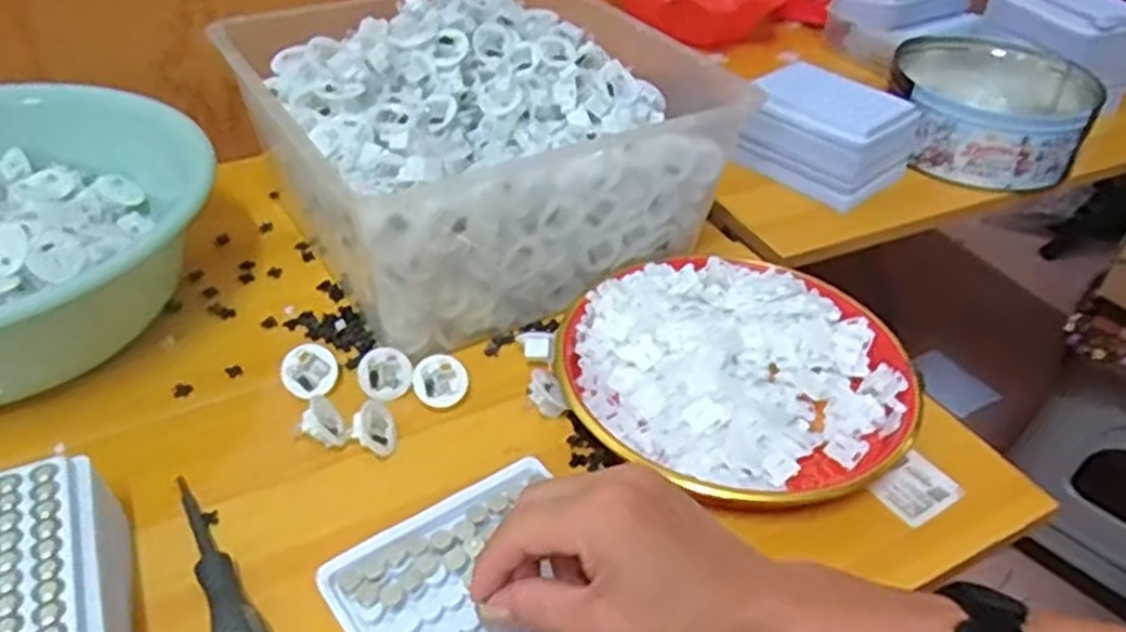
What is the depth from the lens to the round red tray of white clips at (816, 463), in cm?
56.0
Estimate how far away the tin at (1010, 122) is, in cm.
83.5
